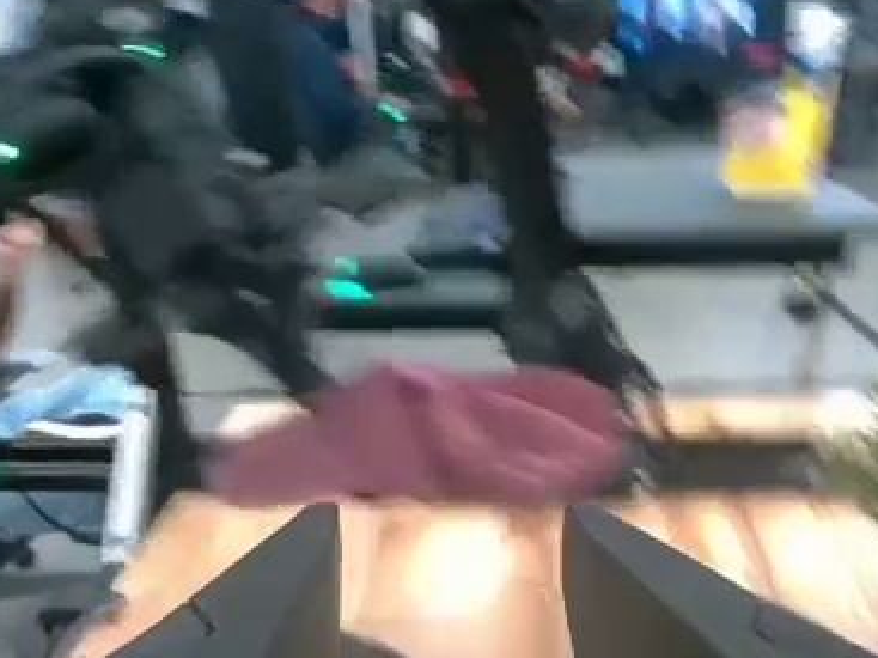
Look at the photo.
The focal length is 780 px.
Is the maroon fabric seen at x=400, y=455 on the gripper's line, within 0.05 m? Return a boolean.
False
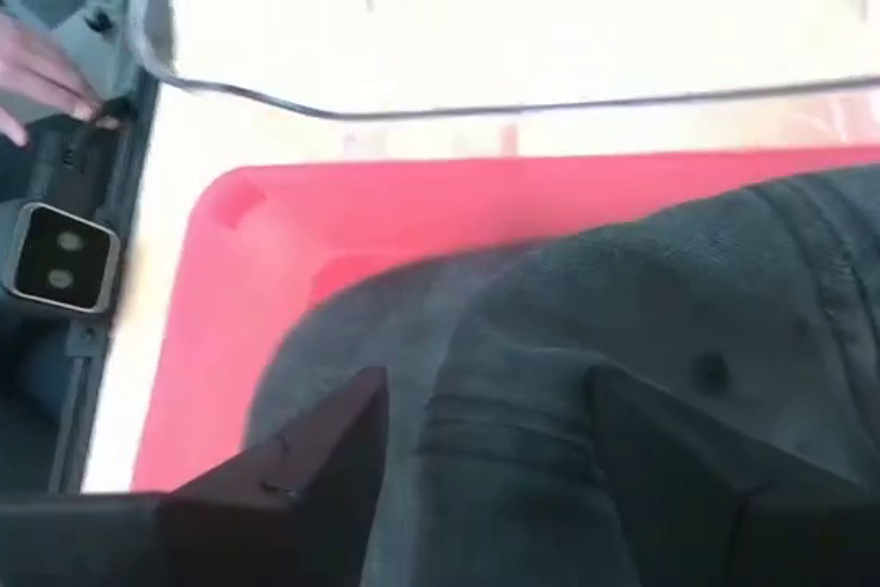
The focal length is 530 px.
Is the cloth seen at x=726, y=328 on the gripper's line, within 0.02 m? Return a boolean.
False
